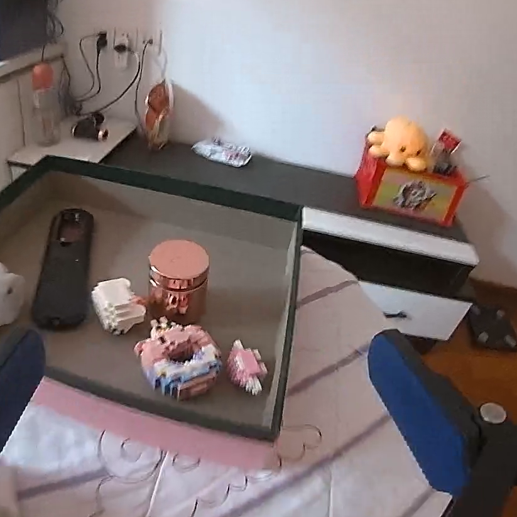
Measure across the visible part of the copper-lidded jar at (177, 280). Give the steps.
Actual span ~ 4.2 cm
Edge pixels: (149, 278), (207, 284)
Span in pixels = sqrt((207 - 149)**2 + (284 - 278)**2) = 58 px
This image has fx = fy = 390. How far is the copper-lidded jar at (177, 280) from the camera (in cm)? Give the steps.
Distance = focal length * actual span / span in pixels = 390 * 4.2 / 58 = 28.2 cm
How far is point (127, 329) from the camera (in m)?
0.278
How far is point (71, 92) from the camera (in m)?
1.333
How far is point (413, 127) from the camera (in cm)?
98.2
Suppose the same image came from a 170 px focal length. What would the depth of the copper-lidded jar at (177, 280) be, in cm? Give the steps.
Distance = focal length * actual span / span in pixels = 170 * 4.2 / 58 = 12.3 cm
